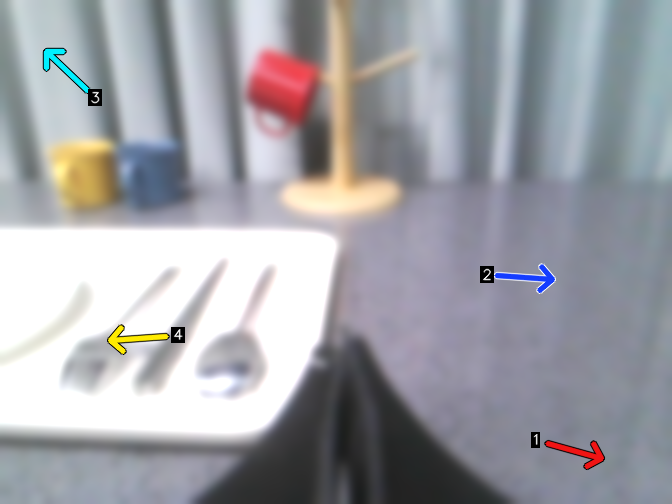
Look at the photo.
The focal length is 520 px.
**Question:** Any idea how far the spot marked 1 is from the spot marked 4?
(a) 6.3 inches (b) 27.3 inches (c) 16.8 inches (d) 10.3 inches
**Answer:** (d)

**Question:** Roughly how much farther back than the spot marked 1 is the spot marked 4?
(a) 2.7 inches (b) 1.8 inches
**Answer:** (a)

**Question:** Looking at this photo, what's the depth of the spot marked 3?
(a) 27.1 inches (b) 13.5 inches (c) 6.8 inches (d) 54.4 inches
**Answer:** (a)

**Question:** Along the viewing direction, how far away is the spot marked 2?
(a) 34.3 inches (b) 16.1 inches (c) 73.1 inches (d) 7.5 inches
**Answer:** (b)

